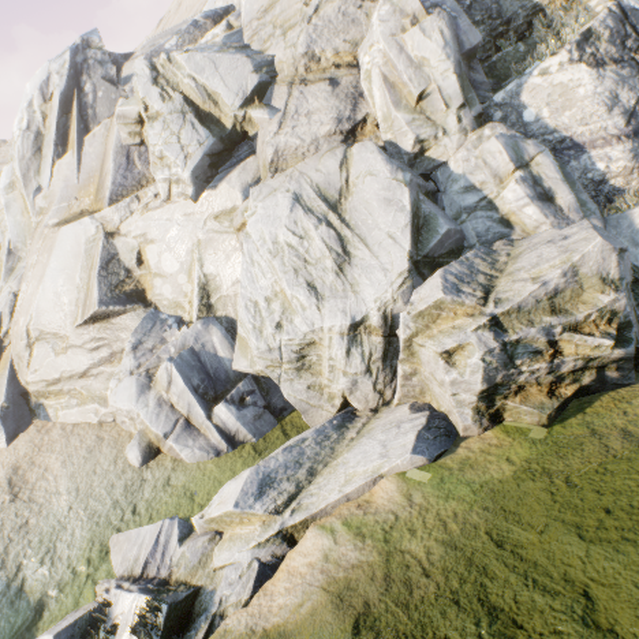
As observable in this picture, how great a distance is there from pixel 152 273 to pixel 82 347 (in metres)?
3.38

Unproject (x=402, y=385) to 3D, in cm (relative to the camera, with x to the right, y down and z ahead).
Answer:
(158, 134, 871)

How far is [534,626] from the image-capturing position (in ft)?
14.3

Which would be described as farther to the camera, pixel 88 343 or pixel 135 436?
pixel 88 343

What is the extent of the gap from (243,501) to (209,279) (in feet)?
23.0

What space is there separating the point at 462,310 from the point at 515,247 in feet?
7.02

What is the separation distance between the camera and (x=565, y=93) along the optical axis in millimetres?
10531

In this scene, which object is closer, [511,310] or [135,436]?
[511,310]

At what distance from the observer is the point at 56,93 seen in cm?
1797

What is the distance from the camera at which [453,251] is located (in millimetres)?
10268

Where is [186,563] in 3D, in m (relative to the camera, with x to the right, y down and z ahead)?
(-2.51, 4.60, 7.62)

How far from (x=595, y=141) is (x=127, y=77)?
16.2 m

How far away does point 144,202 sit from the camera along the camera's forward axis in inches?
567

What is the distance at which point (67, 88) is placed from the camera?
17.8 m

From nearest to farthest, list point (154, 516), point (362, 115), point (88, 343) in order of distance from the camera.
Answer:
point (154, 516)
point (362, 115)
point (88, 343)

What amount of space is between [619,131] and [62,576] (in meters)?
15.0

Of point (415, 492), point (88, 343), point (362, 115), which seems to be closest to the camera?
point (415, 492)

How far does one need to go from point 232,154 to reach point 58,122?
9.27 meters

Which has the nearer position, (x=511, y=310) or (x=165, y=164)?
(x=511, y=310)

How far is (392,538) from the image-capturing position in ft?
20.4

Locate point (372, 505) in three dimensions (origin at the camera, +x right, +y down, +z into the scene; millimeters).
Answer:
(842, 3072, 7029)

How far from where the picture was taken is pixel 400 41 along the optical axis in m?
11.0

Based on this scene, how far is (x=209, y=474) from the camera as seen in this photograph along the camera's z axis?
9642 mm
